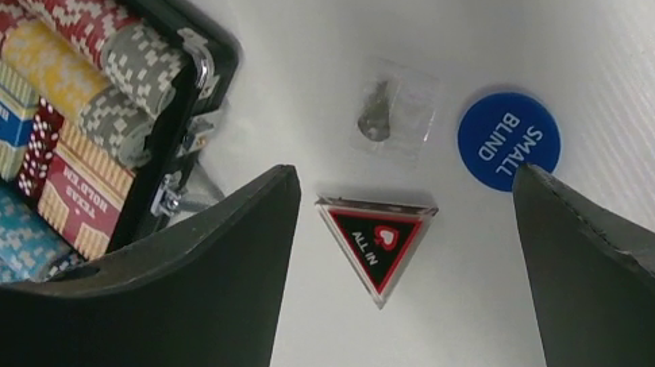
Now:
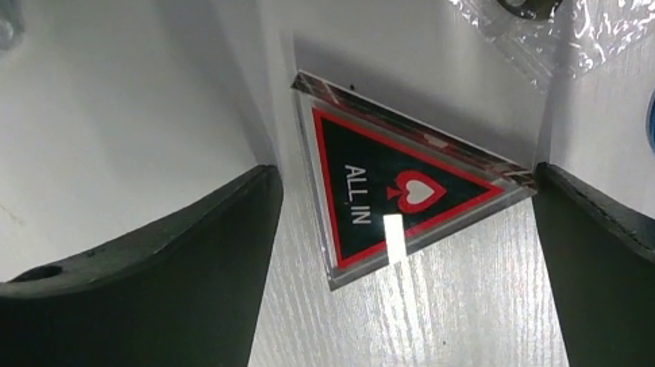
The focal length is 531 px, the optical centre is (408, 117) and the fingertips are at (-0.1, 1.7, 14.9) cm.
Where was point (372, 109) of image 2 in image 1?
[359, 203]
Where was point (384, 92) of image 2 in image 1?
[356, 193]
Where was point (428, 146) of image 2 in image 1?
[390, 212]
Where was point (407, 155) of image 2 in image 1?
[375, 219]
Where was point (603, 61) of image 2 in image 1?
[424, 144]
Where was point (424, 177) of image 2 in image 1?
[385, 227]
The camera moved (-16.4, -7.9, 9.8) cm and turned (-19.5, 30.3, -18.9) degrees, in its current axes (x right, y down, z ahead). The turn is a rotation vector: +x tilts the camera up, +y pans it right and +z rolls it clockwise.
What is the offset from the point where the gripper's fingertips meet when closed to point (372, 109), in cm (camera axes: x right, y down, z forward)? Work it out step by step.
Same point in image 1: (359, 203)
Lens distortion: small
Corrected for the turn = (359, 203) rotated by (19.5, -30.3, 18.9) degrees = (29, -64)
Shift in x = 29 − 372 = -343 px
Pixels from centre = 29 − 408 = -379 px
Depth = (focal length × move right − pixels from centre × move ahead) ÷ shift = (531 × (-16.4) − (-379) × 9.8) ÷ (-343) = (-8708.4 − (-3714.2)) ÷ (-343) = -4994.2 ÷ (-343) = 14.6 cm
Right of the camera = (x − centre x) × depth ÷ focal length = (372 − 408) × 14.6 ÷ 531 = -1.0 cm
Down from the camera = (y − centre y) × depth ÷ focal length = (109 − 117) × 14.6 ÷ 531 = -0.2 cm
Offset = (right, down, depth) − fingertips = (-1.0, -0.2, 14.6) − (-0.1, 1.7, 14.9) = (-0.9, -1.9, -0.3) cm
Would the fingertips close on that exact spot? maybe
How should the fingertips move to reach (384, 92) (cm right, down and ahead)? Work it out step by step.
Same point in image 1: (356, 193)
Lens distortion: small
Corrected for the turn = (356, 193) rotated by (19.5, -30.3, 18.9) degrees = (27, -78)
Shift in x = 27 − 384 = -357 px
Pixels from centre = 27 − 408 = -381 px
Depth = (focal length × move right − pixels from centre × move ahead) ÷ shift = (531 × (-16.4) − (-381) × 9.8) ÷ (-357) = (-8708.4 − (-3733.8)) ÷ (-357) = -4974.6 ÷ (-357) = 13.9 cm
Right of the camera = (x − centre x) × depth ÷ focal length = (384 − 408) × 13.9 ÷ 531 = -0.6 cm
Down from the camera = (y − centre y) × depth ÷ focal length = (92 − 117) × 13.9 ÷ 531 = -0.7 cm
Offset = (right, down, depth) − fingertips = (-0.6, -0.7, 13.9) − (-0.1, 1.7, 14.9) = (-0.5, -2.4, -1.0) cm
Would the fingertips close on that exact spot? no
